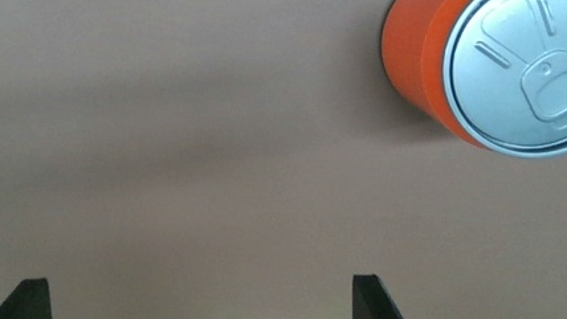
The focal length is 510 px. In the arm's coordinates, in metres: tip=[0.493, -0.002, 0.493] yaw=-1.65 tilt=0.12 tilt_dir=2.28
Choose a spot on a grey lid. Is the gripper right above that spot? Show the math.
Grey lid: at (543, 52)
Going straight down, the gripper lands at: (257, 65)
Error right in the image: about 0.250 m
Error up in the image: about 0.040 m
Image right, in the arm's axes = (cos(yaw), sin(yaw)) = (cos(-1.65), sin(-1.65)) = (-0.079, -0.997)
Image up, in the arm's axes = (-sin(yaw), cos(yaw)) = (0.997, -0.079)
Move = error right * image right + error up * image up = 0.250 * (-0.079, -0.997) + 0.040 * (0.997, -0.079) = (0.020, -0.252) m
New position = tip + move = (0.493, -0.002) + (0.020, -0.252) = (0.513, -0.254) m
Distance to move = sqrt(0.020^2 + (-0.252)^2) = 0.253 m
Lined up (within 0.02 m)? 0.253 >= 0.02, so no
